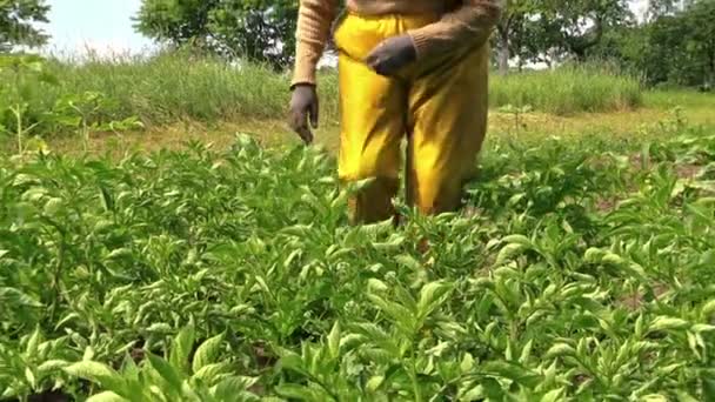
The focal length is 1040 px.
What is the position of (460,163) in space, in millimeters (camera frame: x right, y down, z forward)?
(353, -127, 3578)

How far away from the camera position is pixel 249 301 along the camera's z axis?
2.33 metres

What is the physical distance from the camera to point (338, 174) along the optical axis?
3.75 metres

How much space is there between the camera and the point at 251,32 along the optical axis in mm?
47281

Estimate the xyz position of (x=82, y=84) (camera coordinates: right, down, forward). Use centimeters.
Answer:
(-324, -138, 1230)

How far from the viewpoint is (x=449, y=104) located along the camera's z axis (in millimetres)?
3555

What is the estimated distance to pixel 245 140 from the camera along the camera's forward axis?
404cm

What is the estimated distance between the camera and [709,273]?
2.26m

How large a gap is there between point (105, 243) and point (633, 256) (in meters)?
1.28

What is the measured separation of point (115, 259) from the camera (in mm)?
2531

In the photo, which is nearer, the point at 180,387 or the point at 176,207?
the point at 180,387

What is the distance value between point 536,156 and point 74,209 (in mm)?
1768

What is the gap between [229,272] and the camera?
251 cm

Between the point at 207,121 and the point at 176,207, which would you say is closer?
the point at 176,207

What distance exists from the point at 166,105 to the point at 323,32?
8664 mm

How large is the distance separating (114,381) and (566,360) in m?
0.85

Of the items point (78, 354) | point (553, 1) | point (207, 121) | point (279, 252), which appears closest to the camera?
point (78, 354)

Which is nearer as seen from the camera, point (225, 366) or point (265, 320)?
point (225, 366)

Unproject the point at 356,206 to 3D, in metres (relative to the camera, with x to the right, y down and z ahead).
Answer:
(0.00, 0.02, 3.67)

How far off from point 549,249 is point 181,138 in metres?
9.28

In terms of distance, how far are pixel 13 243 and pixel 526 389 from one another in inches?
55.3

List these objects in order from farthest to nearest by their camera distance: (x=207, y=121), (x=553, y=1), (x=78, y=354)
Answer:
(x=553, y=1), (x=207, y=121), (x=78, y=354)

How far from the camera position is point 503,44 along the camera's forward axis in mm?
45812
